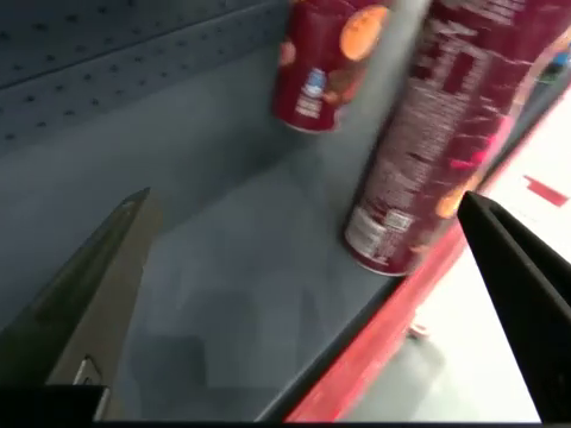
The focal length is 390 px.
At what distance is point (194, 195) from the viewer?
0.29 metres

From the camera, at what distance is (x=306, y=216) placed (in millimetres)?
288

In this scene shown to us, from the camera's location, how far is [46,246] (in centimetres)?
25.1

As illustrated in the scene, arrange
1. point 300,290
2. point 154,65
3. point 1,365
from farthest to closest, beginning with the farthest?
1. point 154,65
2. point 300,290
3. point 1,365

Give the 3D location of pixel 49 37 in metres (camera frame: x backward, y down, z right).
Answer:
(-0.293, -0.133, -0.178)

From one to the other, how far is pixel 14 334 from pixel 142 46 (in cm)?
34.1

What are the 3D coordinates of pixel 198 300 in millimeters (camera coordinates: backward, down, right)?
(-237, 53, -53)

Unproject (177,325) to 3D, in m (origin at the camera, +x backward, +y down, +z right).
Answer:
(-0.226, 0.065, -0.063)

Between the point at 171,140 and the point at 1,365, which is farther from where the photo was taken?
the point at 171,140

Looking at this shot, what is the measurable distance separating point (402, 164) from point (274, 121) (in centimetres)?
16.4

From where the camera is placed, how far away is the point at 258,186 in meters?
0.30

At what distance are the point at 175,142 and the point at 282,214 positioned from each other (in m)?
0.12

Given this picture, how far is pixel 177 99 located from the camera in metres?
0.38

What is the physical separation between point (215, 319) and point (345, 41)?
20.8 cm

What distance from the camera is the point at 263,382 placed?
0.694ft

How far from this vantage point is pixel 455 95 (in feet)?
0.65

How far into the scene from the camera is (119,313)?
0.09 metres

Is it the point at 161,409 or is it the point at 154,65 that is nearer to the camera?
the point at 161,409

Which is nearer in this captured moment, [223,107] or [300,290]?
[300,290]

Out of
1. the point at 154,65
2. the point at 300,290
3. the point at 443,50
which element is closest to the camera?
the point at 443,50

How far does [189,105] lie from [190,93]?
2.1 centimetres

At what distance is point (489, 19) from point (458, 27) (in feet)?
0.04

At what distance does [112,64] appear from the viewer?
342 millimetres
